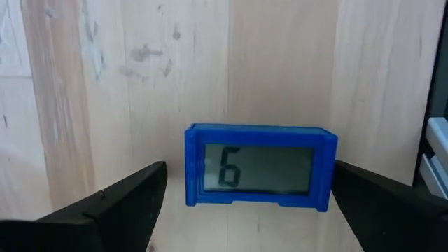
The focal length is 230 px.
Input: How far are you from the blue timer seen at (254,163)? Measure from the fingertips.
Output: It's 1.2 centimeters.
